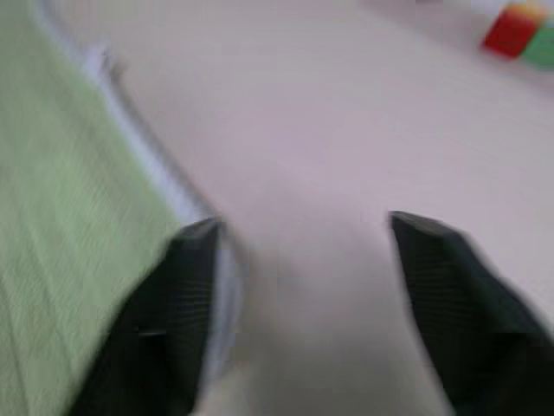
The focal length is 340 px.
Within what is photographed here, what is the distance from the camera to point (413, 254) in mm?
88

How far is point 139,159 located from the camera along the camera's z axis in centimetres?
18.4

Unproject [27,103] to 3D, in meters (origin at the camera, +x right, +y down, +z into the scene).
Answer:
(-0.148, -0.063, 0.204)

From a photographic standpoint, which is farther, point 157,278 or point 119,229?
point 119,229

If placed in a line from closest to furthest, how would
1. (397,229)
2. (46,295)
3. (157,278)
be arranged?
(157,278), (397,229), (46,295)

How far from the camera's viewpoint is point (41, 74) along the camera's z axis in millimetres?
223

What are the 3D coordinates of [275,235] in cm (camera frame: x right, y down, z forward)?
(0.2, 1.3, 16.0)

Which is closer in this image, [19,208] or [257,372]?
[257,372]

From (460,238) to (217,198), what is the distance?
12.2 cm

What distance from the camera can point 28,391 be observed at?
0.370 feet

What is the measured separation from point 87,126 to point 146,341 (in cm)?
17.6

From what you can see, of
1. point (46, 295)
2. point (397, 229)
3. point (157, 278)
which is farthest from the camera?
point (46, 295)

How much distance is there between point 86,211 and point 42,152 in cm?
5.2

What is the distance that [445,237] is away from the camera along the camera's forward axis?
7.5 centimetres

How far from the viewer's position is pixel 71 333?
4.95 inches

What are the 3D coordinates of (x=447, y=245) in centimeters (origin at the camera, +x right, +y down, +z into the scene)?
(3.8, 0.8, 7.3)

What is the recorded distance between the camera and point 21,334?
0.123m

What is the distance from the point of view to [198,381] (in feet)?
0.247

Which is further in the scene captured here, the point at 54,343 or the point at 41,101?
the point at 41,101

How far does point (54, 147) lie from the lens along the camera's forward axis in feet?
0.602

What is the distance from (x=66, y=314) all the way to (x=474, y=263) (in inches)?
5.41

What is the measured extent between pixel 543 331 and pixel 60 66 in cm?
28.6

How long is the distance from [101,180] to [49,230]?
0.034m
